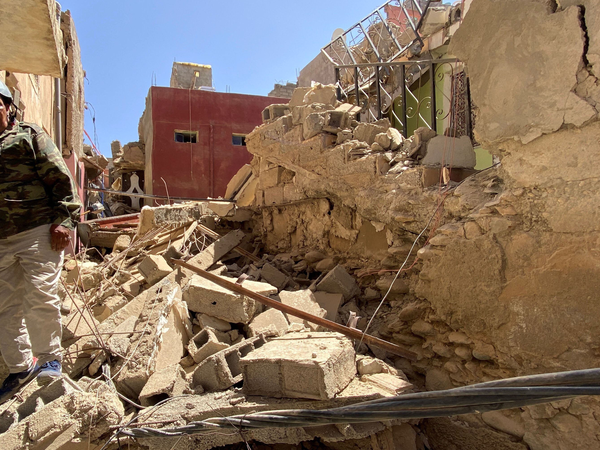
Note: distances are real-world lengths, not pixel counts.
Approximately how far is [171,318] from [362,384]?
1631mm

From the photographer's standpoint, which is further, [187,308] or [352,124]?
[352,124]

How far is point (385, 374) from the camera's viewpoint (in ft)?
9.77

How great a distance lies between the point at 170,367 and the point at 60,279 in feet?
7.90

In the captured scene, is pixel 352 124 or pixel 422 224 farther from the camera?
pixel 352 124

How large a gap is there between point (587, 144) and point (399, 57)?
287 inches

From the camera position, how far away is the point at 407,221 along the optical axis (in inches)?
148

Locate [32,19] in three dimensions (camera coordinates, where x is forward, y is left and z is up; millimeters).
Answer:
(2977, 1914, 1468)

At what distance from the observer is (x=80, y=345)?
10.6 feet

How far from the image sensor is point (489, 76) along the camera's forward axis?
284 cm

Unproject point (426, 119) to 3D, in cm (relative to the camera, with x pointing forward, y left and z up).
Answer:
(936, -250, 212)

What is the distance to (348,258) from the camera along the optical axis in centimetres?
460

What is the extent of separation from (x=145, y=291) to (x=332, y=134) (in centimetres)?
268

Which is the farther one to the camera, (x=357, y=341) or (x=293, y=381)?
(x=357, y=341)

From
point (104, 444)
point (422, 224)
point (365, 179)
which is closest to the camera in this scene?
point (104, 444)

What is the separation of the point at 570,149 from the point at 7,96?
3.31 metres

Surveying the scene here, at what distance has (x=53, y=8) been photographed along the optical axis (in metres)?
3.08

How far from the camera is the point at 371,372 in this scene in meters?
2.96

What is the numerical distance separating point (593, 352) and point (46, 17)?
3955 mm

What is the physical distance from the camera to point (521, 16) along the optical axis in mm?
2664

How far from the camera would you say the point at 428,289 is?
10.7ft

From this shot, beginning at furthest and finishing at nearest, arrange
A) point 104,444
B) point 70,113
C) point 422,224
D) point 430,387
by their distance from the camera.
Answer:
point 70,113, point 422,224, point 430,387, point 104,444

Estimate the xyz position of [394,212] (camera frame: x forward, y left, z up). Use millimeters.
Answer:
(3872, -787, 102)
